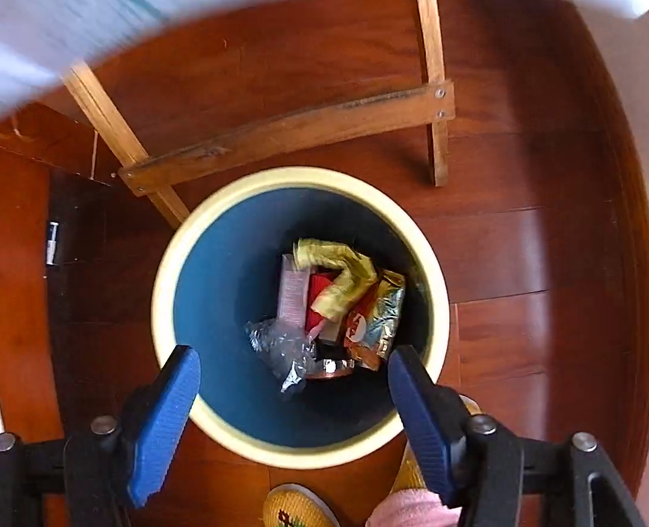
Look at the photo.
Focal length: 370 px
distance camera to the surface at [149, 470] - 2.7 in
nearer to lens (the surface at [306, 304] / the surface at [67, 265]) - the surface at [306, 304]
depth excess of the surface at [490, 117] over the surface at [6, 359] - 7.1 in
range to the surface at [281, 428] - 13.0 in
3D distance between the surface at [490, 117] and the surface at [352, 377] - 18.3 in
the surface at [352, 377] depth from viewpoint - 17.7 in
